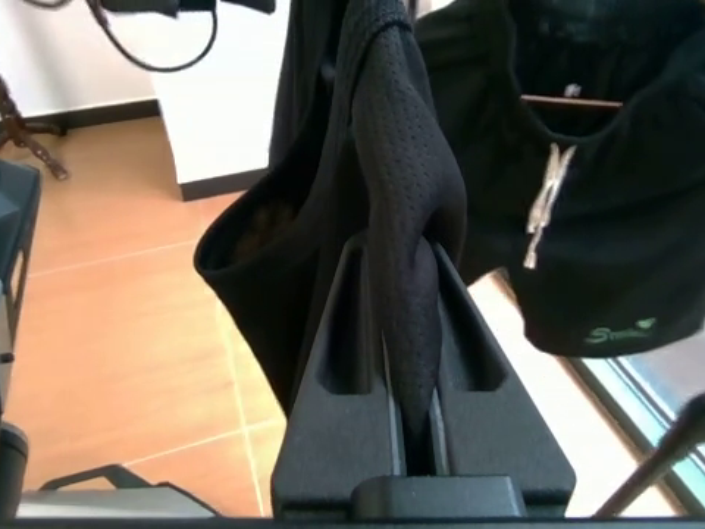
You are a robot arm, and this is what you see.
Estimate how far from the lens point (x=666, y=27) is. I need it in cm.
Estimated at 46.9cm.
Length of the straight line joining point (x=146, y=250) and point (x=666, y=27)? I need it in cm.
That's roughly 162.5cm.
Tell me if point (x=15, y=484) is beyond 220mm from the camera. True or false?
True.
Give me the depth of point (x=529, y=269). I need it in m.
Close to 0.625m.
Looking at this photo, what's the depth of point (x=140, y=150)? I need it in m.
I'd say 2.189m.
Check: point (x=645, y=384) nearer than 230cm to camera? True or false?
True.
